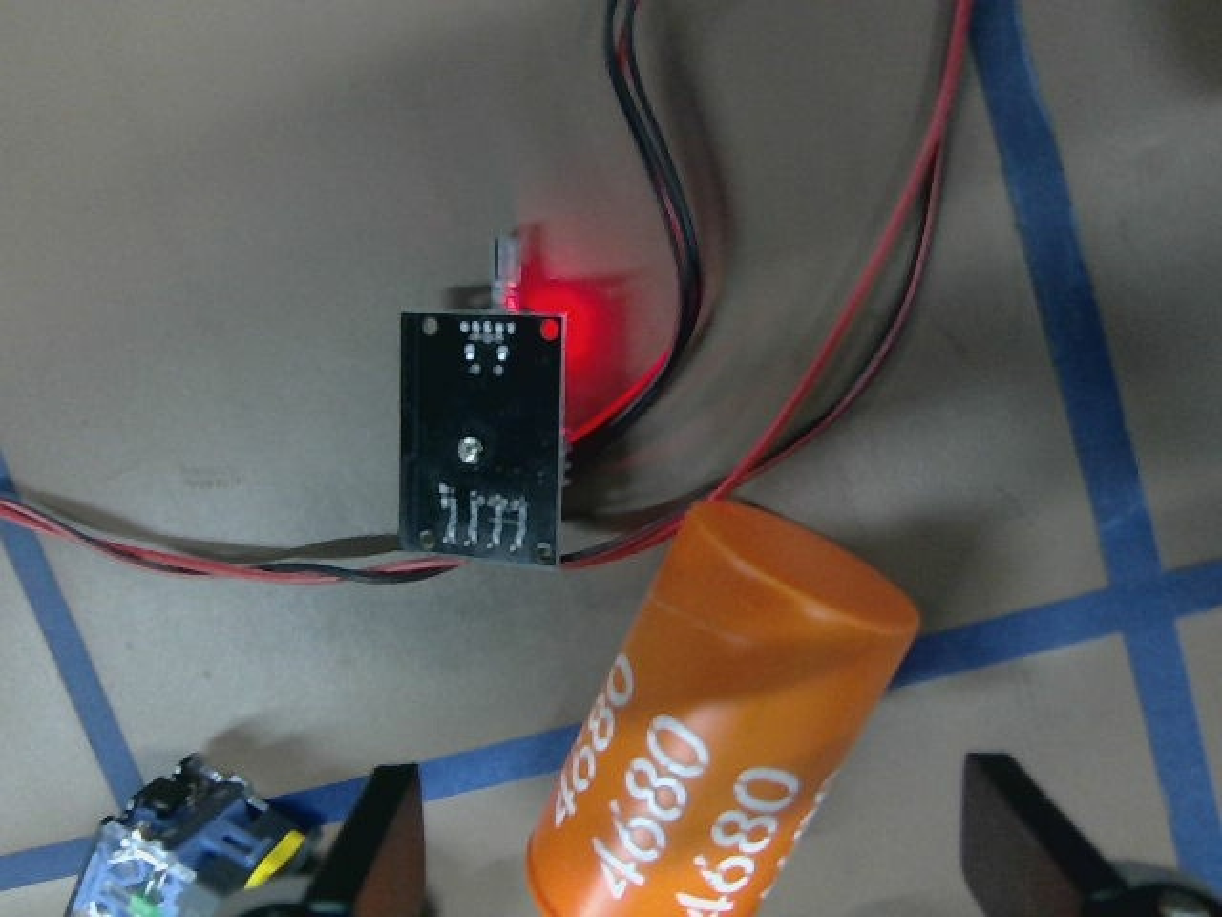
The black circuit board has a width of 3.3 centimetres.
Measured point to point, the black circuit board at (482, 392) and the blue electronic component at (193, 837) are 12.5 centimetres apart.
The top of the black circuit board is 1.8 centimetres above the table.
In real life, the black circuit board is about 5.0 centimetres long.
